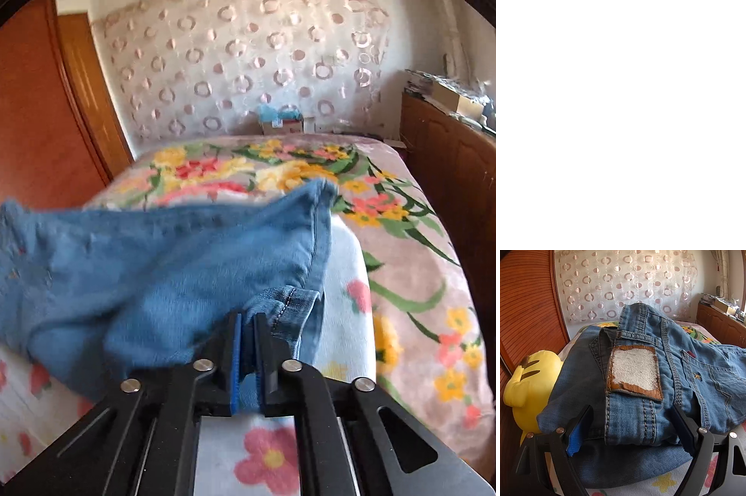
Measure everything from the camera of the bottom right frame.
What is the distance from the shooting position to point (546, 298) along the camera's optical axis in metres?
0.60

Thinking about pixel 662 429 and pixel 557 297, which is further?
pixel 557 297

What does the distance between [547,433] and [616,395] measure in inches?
3.13

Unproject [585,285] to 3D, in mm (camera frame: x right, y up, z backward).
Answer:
(-589, 1314, -1338)

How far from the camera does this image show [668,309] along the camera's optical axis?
5.296 feet

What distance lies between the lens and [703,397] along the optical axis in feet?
0.40

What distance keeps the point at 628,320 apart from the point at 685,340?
0.324 feet

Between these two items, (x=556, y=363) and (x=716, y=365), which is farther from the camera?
(x=556, y=363)

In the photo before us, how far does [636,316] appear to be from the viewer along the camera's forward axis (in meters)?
0.15

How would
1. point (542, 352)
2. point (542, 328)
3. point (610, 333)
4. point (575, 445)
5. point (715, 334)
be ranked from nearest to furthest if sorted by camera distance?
point (575, 445)
point (610, 333)
point (542, 352)
point (542, 328)
point (715, 334)

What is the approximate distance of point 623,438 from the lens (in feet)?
0.25

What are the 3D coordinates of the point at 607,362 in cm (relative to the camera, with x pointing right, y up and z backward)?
(-2.2, 1.4, -16.5)

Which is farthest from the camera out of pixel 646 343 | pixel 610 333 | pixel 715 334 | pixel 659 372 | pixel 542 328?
pixel 715 334

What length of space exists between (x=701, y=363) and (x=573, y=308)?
6.480 ft

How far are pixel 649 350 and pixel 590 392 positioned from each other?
8.3 centimetres

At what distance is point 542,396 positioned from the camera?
0.31m

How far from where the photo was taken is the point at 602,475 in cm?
7.0

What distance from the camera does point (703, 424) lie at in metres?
0.09

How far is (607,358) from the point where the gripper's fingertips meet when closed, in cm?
8.2

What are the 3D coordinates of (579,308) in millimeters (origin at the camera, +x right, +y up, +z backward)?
(-711, 1025, -1582)

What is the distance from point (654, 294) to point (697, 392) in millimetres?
1884

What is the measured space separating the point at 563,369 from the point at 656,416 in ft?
0.45

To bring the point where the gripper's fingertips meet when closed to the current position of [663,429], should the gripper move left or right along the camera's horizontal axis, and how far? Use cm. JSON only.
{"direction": "right", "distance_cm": 2.4}

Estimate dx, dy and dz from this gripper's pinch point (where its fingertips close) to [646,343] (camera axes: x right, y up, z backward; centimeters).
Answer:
(2.0, 7.7, -1.2)

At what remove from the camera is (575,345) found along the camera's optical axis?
7.58 inches

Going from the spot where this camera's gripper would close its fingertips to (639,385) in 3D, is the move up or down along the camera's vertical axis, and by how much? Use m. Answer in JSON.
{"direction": "up", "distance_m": 0.029}
